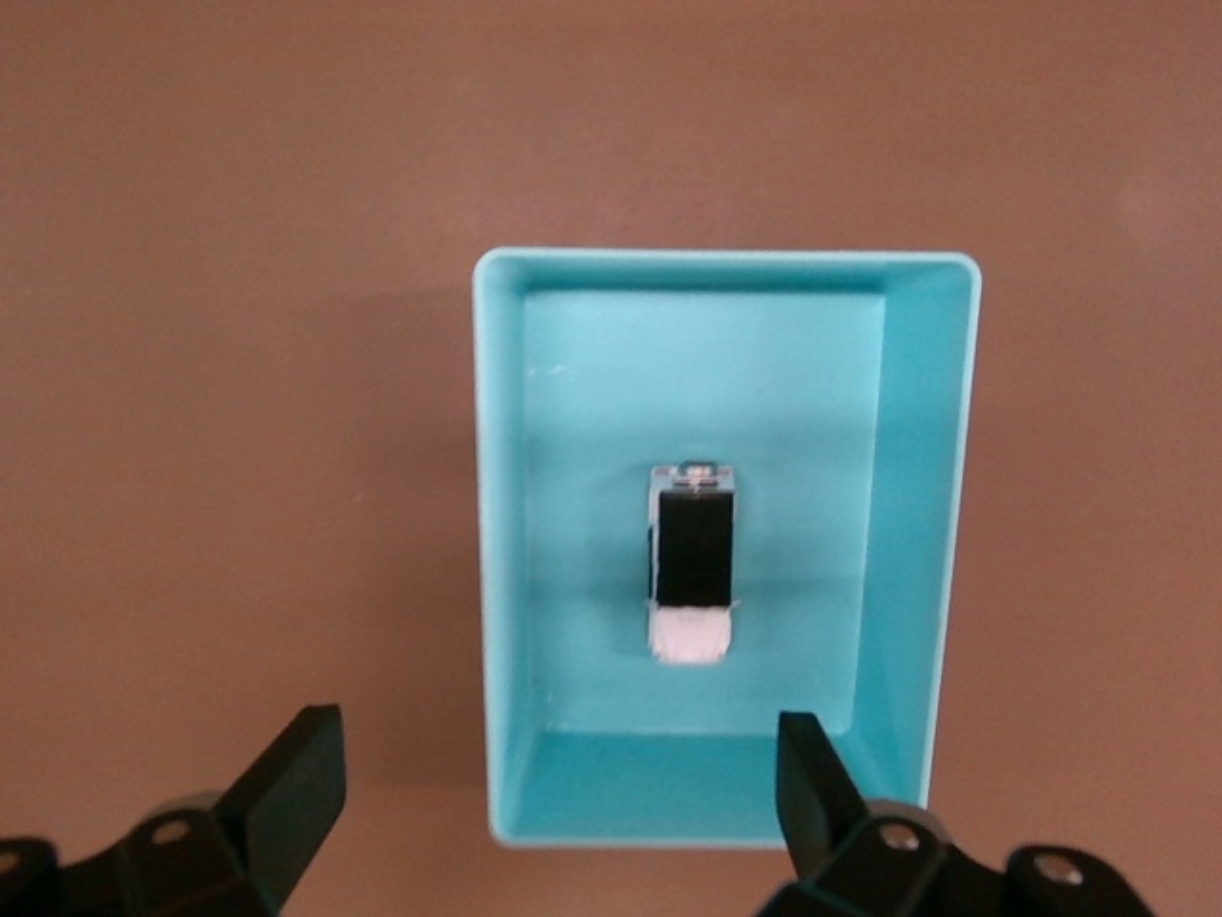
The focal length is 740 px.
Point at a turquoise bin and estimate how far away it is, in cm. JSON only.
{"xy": [812, 371], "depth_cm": 45.3}
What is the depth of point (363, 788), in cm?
51.3
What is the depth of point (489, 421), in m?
0.367
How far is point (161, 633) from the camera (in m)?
0.492
